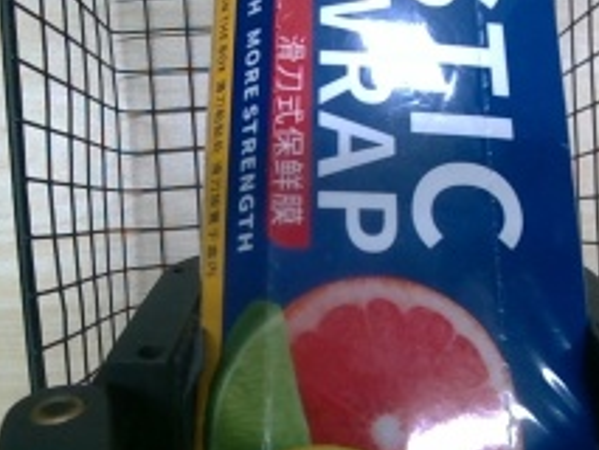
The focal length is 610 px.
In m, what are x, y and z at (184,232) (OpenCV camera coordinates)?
(-0.040, 0.003, 0.211)

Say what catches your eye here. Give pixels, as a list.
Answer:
- black wire basket [66, 133]

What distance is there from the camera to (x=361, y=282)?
7.1cm

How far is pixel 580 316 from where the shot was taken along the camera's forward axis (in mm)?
74

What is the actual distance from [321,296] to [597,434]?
0.119 ft

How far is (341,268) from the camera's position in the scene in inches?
2.81

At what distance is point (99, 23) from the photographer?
19.9 cm

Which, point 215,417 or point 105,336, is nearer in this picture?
point 215,417

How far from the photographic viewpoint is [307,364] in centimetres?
6.8

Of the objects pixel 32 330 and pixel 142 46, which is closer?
pixel 32 330

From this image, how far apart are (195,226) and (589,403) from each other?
0.519 ft

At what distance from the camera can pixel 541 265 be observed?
74mm

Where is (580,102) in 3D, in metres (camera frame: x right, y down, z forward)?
(0.098, -0.042, 0.212)

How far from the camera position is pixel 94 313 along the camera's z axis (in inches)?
8.12

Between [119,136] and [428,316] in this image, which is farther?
[119,136]

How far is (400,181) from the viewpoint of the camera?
0.075 m

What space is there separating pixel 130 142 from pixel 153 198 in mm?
20

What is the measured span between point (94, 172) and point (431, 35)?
150 mm
